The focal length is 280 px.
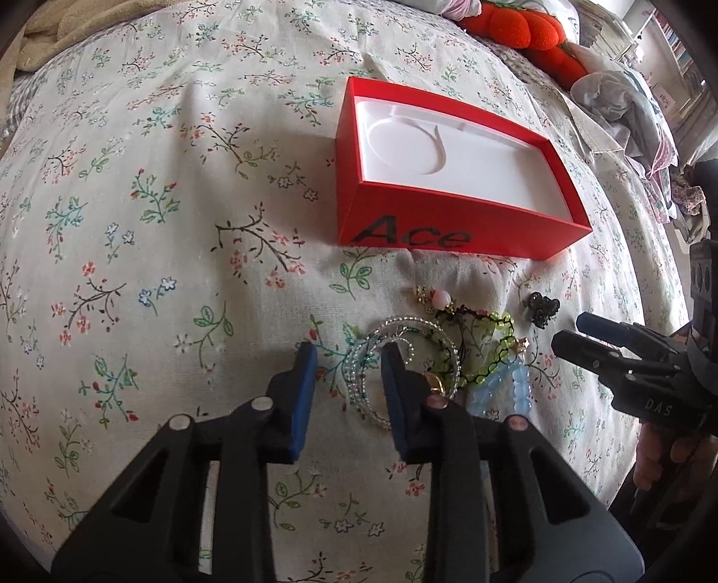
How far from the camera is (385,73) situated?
0.238 metres

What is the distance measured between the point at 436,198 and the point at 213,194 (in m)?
0.120

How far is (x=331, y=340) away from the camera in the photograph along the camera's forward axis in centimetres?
13.6

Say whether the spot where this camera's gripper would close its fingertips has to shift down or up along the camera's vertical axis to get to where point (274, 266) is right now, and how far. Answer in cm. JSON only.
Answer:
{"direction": "up", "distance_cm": 4.3}

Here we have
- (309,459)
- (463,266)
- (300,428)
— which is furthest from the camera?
(463,266)

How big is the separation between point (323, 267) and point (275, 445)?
0.337 feet

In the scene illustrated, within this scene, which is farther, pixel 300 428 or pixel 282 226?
pixel 282 226

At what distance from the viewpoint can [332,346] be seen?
0.136 m

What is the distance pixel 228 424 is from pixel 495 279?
0.538 feet

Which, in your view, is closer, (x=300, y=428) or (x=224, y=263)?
(x=300, y=428)

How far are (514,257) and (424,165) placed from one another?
10.0 cm

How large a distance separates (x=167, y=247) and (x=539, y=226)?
219 millimetres

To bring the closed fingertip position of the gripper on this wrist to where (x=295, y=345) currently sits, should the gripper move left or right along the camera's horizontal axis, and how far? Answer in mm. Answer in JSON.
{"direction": "left", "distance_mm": 25}

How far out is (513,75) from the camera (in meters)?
0.329

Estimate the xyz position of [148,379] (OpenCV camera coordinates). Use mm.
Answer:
(-99, 49, 106)

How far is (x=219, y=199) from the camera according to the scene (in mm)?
139

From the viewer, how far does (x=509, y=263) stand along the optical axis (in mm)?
170

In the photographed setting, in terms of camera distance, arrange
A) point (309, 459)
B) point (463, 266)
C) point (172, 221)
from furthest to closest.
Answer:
point (463, 266) → point (172, 221) → point (309, 459)

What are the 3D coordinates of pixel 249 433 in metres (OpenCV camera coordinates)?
(-0.026, 0.041, 0.063)

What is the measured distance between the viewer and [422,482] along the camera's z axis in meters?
0.119

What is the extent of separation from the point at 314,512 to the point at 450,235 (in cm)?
16.7

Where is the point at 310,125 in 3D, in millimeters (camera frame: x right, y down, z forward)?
(-27, -117, 182)

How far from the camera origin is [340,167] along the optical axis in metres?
0.155

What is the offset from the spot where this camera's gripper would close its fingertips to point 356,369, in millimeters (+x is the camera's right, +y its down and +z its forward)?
(5, 10, 7)

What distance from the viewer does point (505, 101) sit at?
0.312 metres

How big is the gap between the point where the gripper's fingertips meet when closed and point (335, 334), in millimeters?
12
